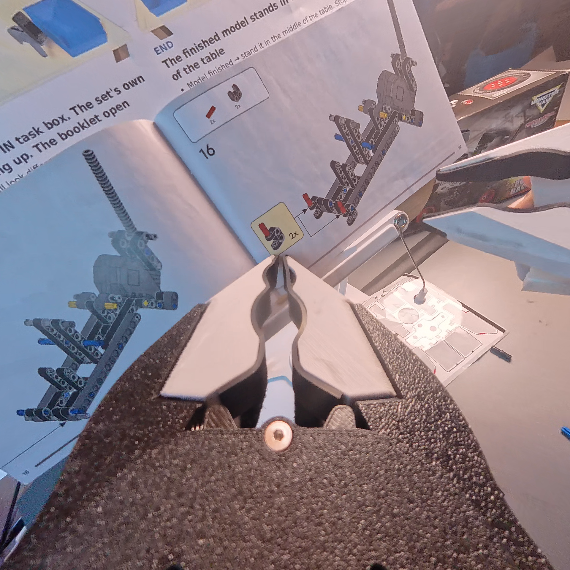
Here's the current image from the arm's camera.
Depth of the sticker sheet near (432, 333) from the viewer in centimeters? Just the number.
26.9
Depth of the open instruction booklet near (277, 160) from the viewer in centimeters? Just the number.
14.7
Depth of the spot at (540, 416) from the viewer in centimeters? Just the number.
19.5
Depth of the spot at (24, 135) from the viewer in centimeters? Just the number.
11.8
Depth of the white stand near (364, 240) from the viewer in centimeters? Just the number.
16.6
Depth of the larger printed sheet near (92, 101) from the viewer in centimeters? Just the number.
12.4
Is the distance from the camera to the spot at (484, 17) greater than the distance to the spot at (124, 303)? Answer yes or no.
yes
